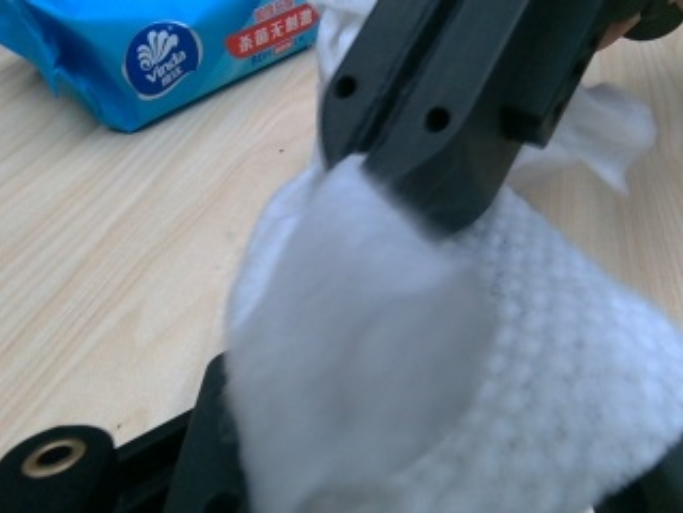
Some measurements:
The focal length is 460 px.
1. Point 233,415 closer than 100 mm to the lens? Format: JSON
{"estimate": true}
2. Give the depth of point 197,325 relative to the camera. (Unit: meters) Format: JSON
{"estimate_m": 0.151}
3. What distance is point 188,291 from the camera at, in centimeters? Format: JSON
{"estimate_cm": 16.0}
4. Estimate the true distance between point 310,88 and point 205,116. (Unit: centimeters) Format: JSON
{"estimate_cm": 5.4}
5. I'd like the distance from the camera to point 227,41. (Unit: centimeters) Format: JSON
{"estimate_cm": 22.3}
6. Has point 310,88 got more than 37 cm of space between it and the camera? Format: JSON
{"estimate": false}
